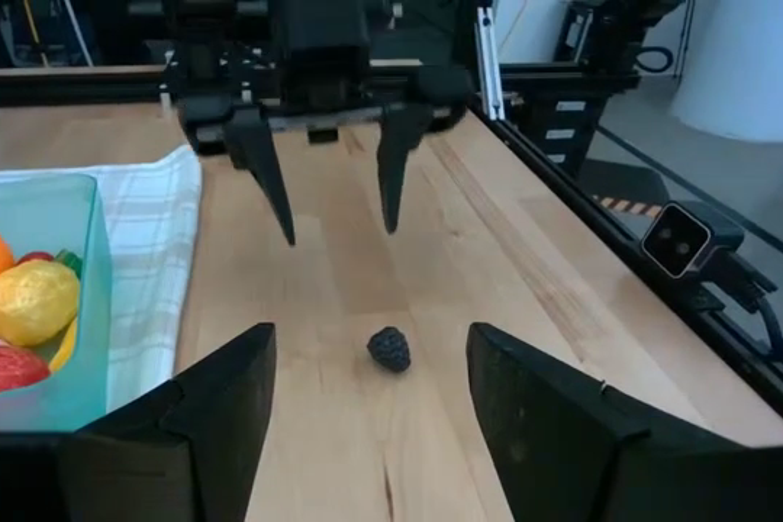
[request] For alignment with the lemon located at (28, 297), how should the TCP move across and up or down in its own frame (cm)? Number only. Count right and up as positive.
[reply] -18.2, -5.2
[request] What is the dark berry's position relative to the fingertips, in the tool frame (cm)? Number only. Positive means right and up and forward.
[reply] 2.4, -8.6, 14.9
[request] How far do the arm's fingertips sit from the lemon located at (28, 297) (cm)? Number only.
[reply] 23.8
